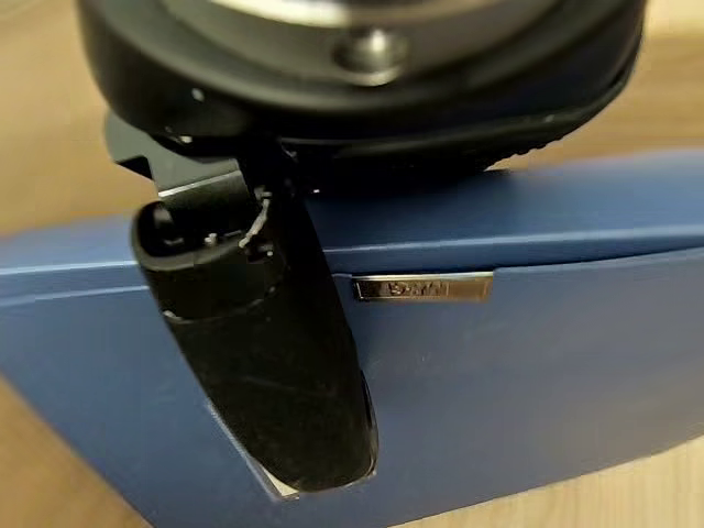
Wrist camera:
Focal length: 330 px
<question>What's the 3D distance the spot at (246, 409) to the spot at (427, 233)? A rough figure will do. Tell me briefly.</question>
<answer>Around 57 mm, point to point.</answer>
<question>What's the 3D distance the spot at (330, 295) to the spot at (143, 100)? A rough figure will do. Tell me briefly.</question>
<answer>Around 44 mm, point to point.</answer>
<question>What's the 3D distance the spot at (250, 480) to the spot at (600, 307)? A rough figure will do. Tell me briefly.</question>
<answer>Around 171 mm, point to point.</answer>
